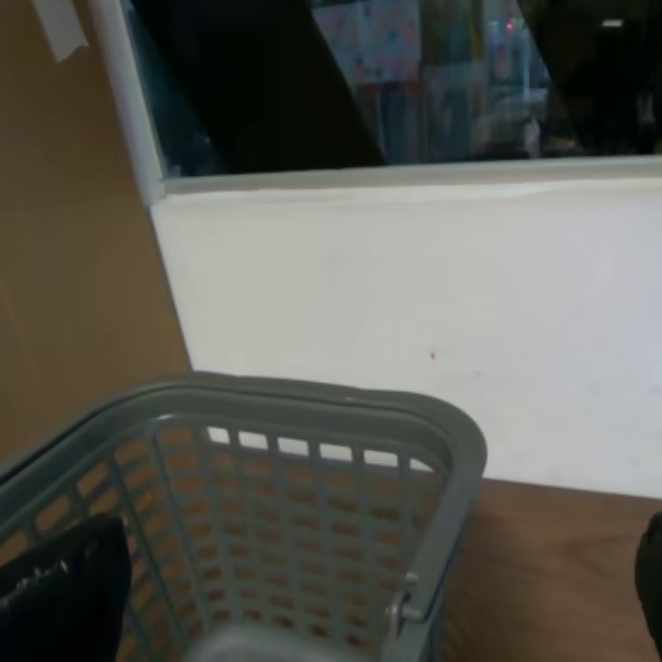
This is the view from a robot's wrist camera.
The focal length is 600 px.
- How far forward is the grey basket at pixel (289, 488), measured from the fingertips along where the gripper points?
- around 27.7 cm
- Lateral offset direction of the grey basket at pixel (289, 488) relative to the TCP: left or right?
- left
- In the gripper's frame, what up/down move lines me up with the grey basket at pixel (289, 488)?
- 22.8 cm down
